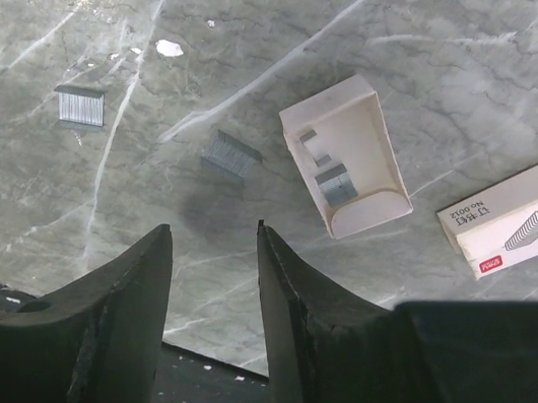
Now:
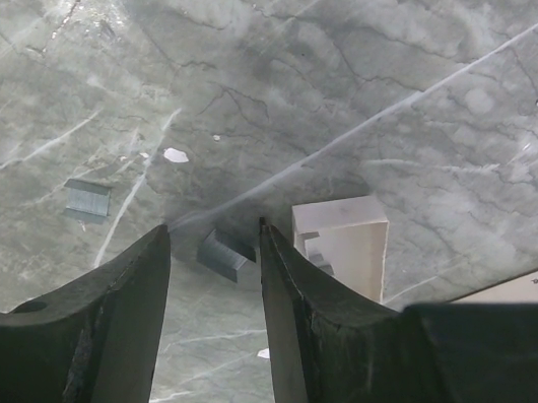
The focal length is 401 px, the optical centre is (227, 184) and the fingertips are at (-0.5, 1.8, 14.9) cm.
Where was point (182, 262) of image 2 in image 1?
[186, 173]
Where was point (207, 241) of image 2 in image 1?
[210, 146]
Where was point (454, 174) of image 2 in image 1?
[467, 47]
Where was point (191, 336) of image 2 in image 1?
[201, 257]
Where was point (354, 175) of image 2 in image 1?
[360, 56]
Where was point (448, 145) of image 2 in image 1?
[460, 13]
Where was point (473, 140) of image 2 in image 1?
[487, 5]
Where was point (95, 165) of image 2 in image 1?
[85, 67]
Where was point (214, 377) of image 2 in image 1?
[228, 300]
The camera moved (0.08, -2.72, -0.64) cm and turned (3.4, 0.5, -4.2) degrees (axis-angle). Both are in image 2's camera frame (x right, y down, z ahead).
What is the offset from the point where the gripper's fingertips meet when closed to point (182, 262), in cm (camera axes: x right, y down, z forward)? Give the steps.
Same point in image 1: (186, 173)
Lens distortion: small
Corrected for the turn = (186, 173) rotated by (-3.4, -0.5, 4.2) degrees = (183, 194)
Disparity in y = 194 − 262 = -68 px
Pixels from centre = 194 − 184 = 10 px
Depth = (focal length × move down − pixels from centre × move ahead) ÷ disparity = (401 × (-2.72) − 10 × (-0.64)) ÷ (-68) = (-1090.72 − (-6.4)) ÷ (-68) = -1084.32 ÷ (-68) = 15.9 cm
Right of the camera = (x − centre x) × depth ÷ focal length = (182 − 227) × 15.9 ÷ 401 = -1.8 cm
Down from the camera = (y − centre y) × depth ÷ focal length = (262 − 184) × 15.9 ÷ 401 = 3.1 cm
From the fingertips = (right, down, depth) − fingertips = (-1.8, 3.1, 15.9) − (-0.5, 1.8, 14.9) = (-1.3, 1.3, 1.0) cm
Between the fingers? maybe
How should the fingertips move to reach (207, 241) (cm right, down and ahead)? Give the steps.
Same point in image 1: (210, 146)
Lens distortion: small
Corrected for the turn = (210, 146) rotated by (-3.4, -0.5, 4.2) degrees = (209, 169)
Disparity in y = 169 − 241 = -72 px
Pixels from centre = 169 − 184 = -15 px
Depth = (focal length × move down − pixels from centre × move ahead) ÷ disparity = (401 × (-2.72) − (-15) × (-0.64)) ÷ (-72) = (-1090.72 − 9.6) ÷ (-72) = -1100.32 ÷ (-72) = 15.3 cm
Right of the camera = (x − centre x) × depth ÷ focal length = (207 − 227) × 15.3 ÷ 401 = -0.8 cm
Down from the camera = (y − centre y) × depth ÷ focal length = (241 − 184) × 15.3 ÷ 401 = 2.2 cm
From the fingertips = (right, down, depth) − fingertips = (-0.8, 2.2, 15.3) − (-0.5, 1.8, 14.9) = (-0.3, 0.4, 0.4) cm
Between the fingers? yes
